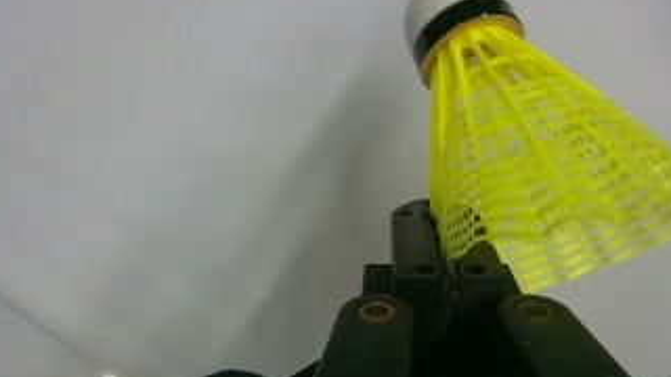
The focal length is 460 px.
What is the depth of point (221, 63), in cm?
19.5
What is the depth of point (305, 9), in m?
0.197
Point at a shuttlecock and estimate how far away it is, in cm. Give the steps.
Pixel: (558, 183)
Endpoints: (443, 244), (584, 84)
Size in the image = sqrt((584 - 443)**2 + (244 - 84)**2) = 213 px
Real size ~ 4.4 cm
Depth = focal length * real size / size in the image = 460 * 4.4 / 213 = 9.5 cm
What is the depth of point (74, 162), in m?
0.191
